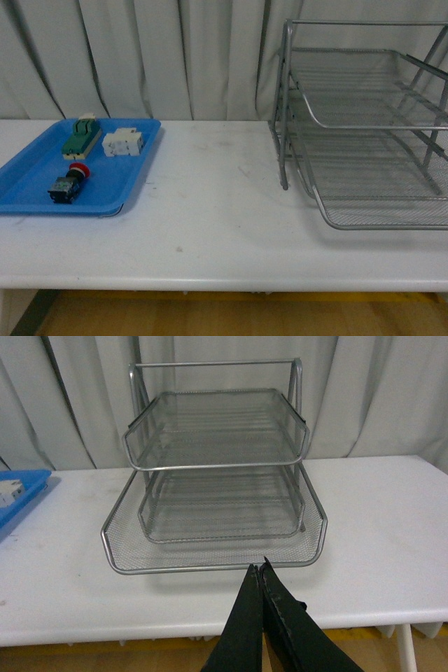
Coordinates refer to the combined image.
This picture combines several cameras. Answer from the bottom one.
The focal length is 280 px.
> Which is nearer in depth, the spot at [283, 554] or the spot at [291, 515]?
The spot at [283, 554].
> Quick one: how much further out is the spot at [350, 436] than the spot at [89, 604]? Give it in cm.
31.7cm.
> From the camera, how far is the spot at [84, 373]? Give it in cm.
59.8cm.
